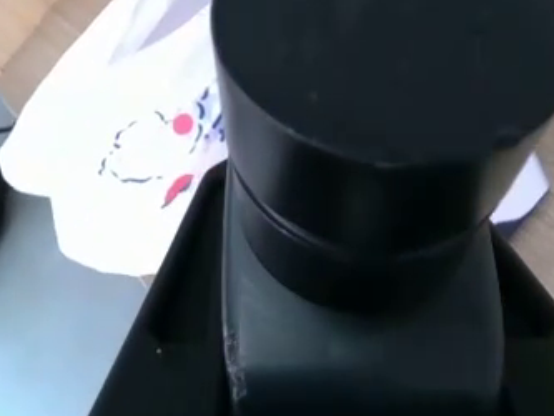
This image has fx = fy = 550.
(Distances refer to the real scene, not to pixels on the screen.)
how far apart point [142, 202] and point [108, 160]
Tell me briefly. distance from point [142, 202] to point [108, 160] is roughly 0.040 m
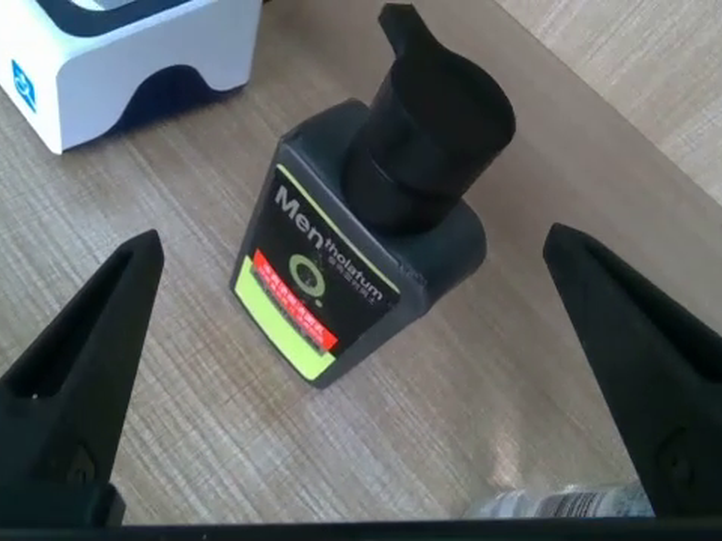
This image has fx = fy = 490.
how far apart point [701, 166] and point [399, 160]
Tell me briefly. distance from point [701, 166] to point [399, 160] is roughly 0.372 m
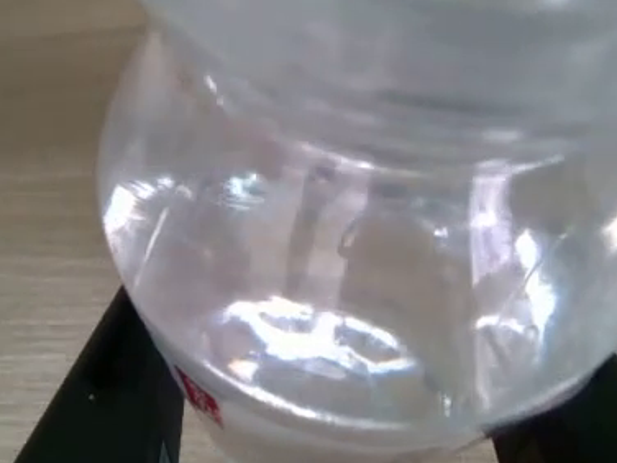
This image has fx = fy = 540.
how far apart point [56, 186] and point [100, 41]
Tell me briefly. distance from point [56, 186] to point [100, 41] is roughly 0.105 m
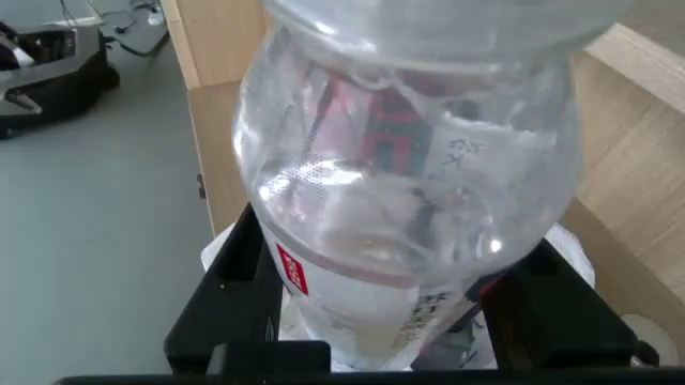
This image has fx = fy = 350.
how far apart point [47, 150] and point [56, 323]
Tell me briefly. distance from point [47, 150] to point [56, 323] is roughly 0.817 m
